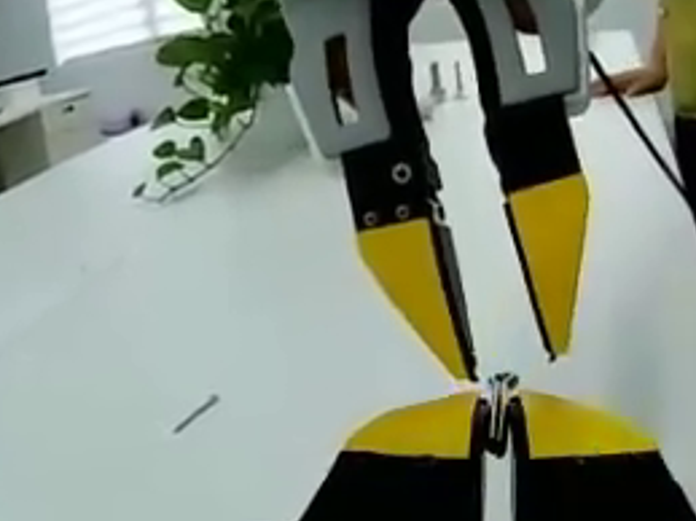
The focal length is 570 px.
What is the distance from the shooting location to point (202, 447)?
32.3 cm

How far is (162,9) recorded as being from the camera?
3.045m

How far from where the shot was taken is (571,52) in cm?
13.3

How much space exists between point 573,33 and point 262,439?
0.275 metres

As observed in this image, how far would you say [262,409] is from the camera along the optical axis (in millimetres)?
346

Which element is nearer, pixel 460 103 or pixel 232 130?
pixel 232 130

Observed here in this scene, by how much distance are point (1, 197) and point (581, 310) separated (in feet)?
3.540

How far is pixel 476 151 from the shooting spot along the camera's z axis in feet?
2.355

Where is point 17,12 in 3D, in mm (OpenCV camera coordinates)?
(-2773, -1730, 3673)

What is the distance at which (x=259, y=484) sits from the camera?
29.0cm

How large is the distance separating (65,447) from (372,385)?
214 mm

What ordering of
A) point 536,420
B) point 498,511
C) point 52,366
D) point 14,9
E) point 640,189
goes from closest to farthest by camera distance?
point 536,420 < point 498,511 < point 52,366 < point 640,189 < point 14,9

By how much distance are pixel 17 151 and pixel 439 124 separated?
304.8 cm

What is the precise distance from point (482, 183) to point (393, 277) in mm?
482

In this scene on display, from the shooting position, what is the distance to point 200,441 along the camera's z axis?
0.328m

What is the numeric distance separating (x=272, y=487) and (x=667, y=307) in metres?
0.272

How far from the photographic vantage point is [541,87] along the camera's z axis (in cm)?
13.5

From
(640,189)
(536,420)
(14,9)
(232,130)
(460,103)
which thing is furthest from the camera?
(14,9)

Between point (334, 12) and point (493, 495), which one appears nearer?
point (334, 12)

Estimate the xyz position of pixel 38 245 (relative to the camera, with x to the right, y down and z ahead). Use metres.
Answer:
(-0.426, 0.002, 0.695)

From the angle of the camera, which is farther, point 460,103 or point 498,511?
point 460,103

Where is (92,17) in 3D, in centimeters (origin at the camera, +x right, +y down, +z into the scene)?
(-183.3, -150.7, 335.1)

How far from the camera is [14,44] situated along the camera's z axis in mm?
3816
